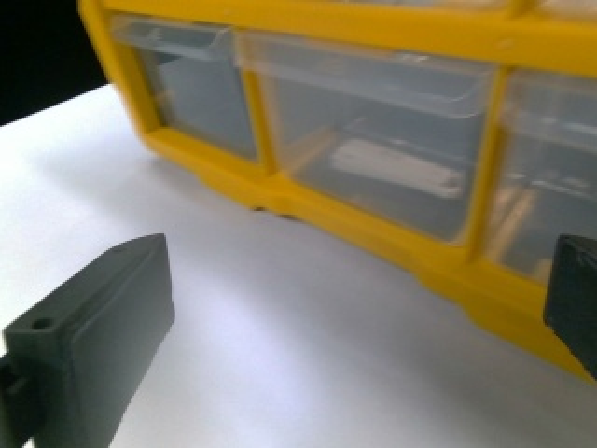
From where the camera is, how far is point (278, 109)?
0.207m

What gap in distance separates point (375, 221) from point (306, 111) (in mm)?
63

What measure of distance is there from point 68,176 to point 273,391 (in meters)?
0.252

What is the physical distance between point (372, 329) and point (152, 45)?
19.3cm

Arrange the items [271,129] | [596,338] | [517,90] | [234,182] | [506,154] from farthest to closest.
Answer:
[234,182] → [271,129] → [506,154] → [517,90] → [596,338]

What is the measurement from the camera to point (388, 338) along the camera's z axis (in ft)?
0.569

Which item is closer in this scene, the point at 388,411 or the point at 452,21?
the point at 452,21

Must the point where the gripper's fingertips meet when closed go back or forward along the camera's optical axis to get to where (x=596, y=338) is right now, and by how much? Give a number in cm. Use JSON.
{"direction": "back", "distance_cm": 3.5}

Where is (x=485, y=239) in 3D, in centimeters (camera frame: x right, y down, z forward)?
(7.6, 0.6, 16.0)

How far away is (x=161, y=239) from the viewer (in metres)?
0.089

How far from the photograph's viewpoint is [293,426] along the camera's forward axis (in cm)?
15.1

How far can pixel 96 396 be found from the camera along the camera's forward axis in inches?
2.64

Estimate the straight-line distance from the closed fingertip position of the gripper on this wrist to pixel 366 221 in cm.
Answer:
8.8

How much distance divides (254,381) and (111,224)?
0.153 meters

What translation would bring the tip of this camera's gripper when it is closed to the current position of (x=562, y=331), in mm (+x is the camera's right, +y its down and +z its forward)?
(43, 17, -26)

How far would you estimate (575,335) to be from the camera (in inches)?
3.23

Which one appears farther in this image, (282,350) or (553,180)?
(282,350)

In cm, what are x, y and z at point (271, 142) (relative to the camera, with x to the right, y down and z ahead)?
(-1.5, -4.5, 22.5)

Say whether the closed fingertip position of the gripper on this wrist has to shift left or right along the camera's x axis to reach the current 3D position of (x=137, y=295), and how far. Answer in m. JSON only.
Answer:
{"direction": "left", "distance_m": 0.046}

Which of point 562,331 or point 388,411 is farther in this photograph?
point 388,411

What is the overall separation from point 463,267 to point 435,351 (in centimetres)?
3.7

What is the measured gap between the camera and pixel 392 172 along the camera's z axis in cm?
18.0

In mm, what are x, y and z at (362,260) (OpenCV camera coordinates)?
(34, 19, 210)

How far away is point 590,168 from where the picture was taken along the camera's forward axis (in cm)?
12.1

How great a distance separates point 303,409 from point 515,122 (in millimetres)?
125

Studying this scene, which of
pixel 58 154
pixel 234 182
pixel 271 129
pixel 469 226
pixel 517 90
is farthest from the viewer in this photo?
pixel 58 154

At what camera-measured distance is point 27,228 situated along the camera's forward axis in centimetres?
27.3
